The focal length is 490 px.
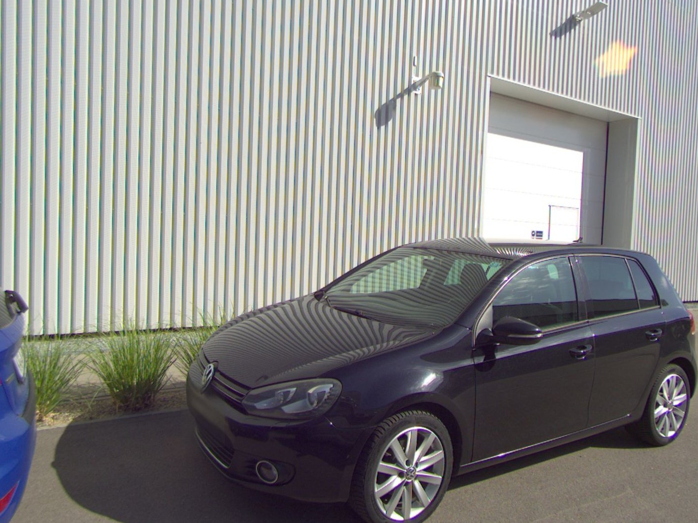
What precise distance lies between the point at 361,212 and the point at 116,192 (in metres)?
3.73

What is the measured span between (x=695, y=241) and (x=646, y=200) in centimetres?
274

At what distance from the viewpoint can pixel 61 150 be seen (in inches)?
214

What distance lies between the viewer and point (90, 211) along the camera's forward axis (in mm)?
5644

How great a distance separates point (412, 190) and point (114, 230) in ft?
16.0

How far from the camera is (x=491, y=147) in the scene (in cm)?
1055

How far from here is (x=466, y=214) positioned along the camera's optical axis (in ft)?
30.4

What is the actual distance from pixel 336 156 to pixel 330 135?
32 cm

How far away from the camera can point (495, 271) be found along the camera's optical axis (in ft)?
10.4

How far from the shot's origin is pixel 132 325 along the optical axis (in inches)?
233

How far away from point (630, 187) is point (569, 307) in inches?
412

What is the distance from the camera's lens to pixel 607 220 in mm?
12660

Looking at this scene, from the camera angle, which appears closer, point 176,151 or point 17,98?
point 17,98

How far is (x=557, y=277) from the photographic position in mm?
3477

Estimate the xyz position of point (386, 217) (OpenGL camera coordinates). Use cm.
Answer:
(61, 70, -823)

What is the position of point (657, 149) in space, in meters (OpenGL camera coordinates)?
(7.57, 2.66, -12.85)

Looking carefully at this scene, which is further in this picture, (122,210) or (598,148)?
(598,148)

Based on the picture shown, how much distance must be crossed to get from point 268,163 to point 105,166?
219 cm

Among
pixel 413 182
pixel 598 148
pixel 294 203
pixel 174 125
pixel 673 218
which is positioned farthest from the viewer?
pixel 673 218

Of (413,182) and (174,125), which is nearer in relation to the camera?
(174,125)

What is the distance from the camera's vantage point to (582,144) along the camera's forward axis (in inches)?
483

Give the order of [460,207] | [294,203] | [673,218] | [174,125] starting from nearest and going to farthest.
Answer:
1. [174,125]
2. [294,203]
3. [460,207]
4. [673,218]

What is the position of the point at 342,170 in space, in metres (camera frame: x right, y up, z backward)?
(-0.12, 1.37, -7.70)
